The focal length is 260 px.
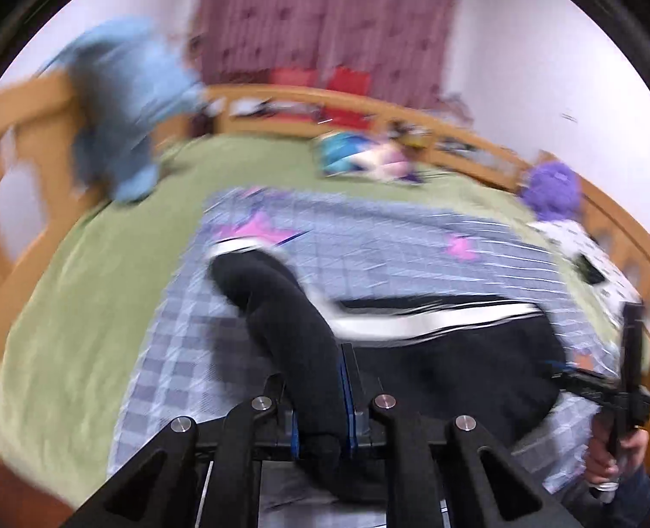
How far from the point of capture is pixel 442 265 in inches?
20.29

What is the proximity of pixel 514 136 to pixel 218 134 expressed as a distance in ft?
6.490

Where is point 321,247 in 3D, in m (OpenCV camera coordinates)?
(-0.006, -0.031, 0.487)

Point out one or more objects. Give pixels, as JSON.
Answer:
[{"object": "maroon curtain", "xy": [317, 32]}, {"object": "green blanket", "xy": [81, 285]}]

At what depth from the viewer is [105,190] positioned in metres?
0.511

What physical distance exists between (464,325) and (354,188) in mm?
534

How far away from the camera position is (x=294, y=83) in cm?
183.9

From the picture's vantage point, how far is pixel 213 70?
171.9 centimetres

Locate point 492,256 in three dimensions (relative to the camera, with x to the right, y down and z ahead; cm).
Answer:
(43.6, -2.9, 59.2)

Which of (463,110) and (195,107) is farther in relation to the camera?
(463,110)

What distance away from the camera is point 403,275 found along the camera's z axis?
46.3cm

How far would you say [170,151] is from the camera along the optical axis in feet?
2.756

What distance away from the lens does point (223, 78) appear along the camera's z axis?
1.775 meters

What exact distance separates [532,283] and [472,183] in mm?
785

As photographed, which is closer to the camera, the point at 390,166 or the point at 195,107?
the point at 195,107

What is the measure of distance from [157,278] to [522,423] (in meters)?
0.565

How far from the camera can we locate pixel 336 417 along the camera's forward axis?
6.8cm
